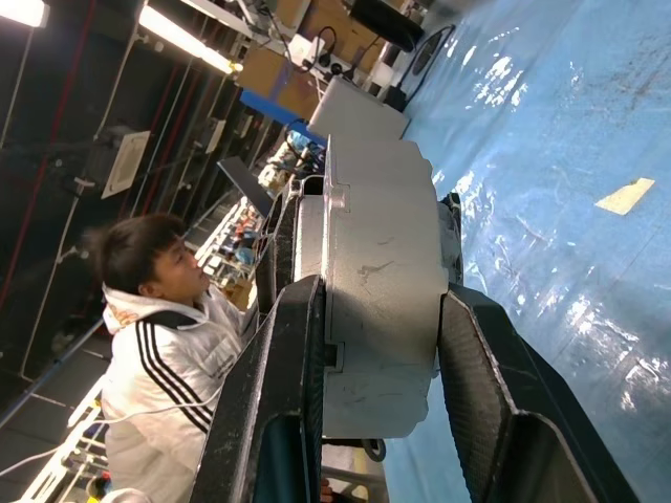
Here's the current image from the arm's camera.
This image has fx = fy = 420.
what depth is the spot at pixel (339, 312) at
3.5 in
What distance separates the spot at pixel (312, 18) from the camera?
39.3 in
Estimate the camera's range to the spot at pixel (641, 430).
6.1 in
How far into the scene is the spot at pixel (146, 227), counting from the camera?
39.5 in
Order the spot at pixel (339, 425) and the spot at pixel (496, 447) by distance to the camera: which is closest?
the spot at pixel (496, 447)
